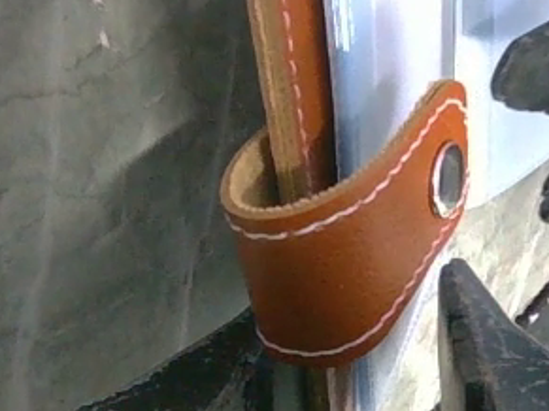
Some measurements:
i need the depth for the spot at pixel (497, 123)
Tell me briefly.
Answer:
Looks like 16.6 cm.
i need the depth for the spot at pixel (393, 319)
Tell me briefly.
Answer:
Looks like 10.5 cm.
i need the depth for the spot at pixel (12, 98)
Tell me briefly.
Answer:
Looks like 10.7 cm.
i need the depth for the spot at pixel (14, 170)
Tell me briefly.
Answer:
Looks like 11.1 cm.
